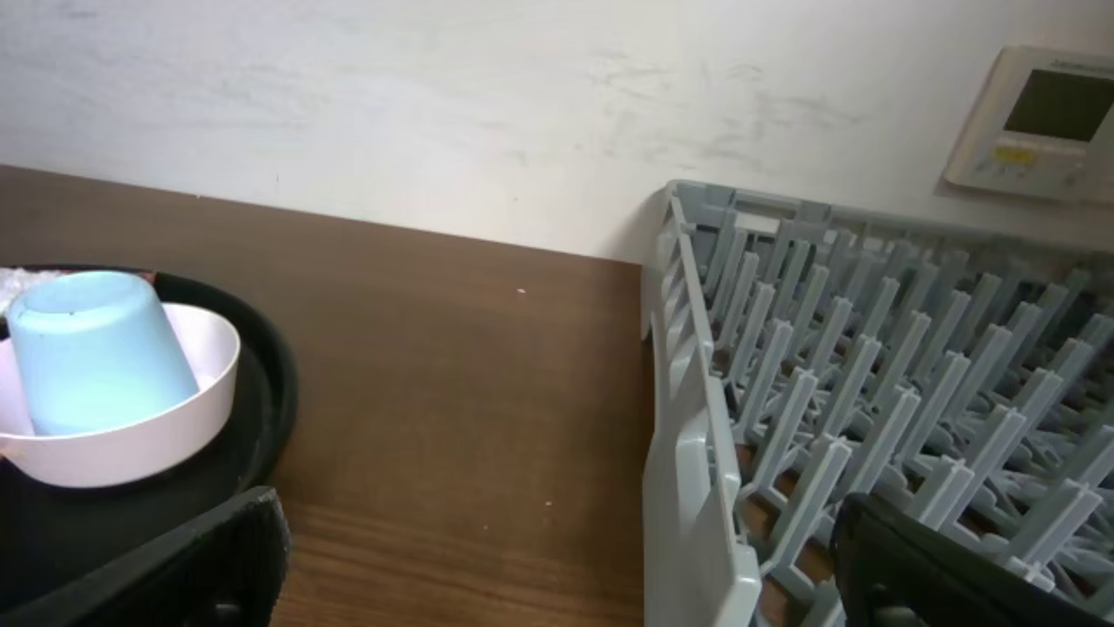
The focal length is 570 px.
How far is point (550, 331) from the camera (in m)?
0.477
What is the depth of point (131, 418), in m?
0.272
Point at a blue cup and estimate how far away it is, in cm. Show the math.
Pixel: (107, 375)
Edge pixels: (81, 272), (119, 425)
Apparent span = sqrt((119 - 81)^2 + (425 - 272)^2) = 158 px
Real span ≈ 7.8 cm
Distance from the camera = focal length * real span / apparent span = 570 * 7.8 / 158 = 28.1 cm
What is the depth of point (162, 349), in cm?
27.6
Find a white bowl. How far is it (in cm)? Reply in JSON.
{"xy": [114, 455], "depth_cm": 26.2}
